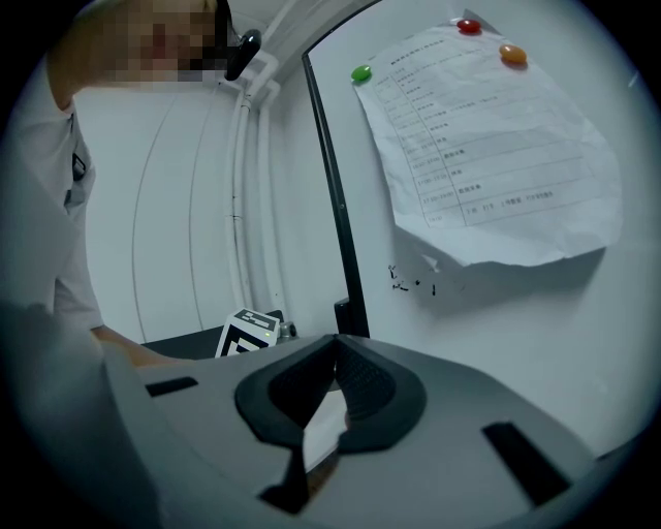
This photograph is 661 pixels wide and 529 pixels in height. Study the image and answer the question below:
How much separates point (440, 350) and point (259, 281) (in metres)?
0.932

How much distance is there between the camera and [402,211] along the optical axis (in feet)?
0.362

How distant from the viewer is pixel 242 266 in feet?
2.647

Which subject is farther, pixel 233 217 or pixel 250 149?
pixel 250 149

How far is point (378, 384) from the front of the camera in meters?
0.061

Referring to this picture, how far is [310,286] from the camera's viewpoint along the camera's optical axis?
1.072m

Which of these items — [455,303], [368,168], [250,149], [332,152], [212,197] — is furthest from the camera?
[250,149]

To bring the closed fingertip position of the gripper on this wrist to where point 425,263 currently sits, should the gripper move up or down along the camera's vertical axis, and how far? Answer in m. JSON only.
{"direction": "up", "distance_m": 0.051}

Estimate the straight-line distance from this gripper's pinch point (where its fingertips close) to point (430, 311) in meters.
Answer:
0.098

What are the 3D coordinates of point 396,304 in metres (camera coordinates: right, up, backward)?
(0.064, -0.043, -0.147)

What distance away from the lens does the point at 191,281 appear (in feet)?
2.060

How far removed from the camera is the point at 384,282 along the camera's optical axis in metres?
0.153

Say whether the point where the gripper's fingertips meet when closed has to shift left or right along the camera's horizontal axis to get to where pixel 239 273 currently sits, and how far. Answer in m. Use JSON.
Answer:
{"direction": "left", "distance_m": 0.506}

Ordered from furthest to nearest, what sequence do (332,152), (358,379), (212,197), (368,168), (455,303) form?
(212,197), (332,152), (368,168), (455,303), (358,379)

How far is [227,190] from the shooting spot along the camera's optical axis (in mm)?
796

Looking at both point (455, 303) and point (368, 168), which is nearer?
point (455, 303)

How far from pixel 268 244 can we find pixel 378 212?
0.914 metres

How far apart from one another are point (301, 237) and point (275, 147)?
0.822m

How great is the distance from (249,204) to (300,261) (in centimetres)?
51.9

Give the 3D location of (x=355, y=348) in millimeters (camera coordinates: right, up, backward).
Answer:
(14, -50, -83)

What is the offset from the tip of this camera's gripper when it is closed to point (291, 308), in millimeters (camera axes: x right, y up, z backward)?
(-259, -256, -885)

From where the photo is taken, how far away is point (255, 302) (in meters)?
0.840

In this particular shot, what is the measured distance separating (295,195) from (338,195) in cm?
107.8

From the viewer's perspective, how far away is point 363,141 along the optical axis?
149 mm

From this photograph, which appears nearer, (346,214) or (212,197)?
(346,214)

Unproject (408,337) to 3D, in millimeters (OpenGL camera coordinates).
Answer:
(77, -76, -139)

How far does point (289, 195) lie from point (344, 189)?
1.120 m
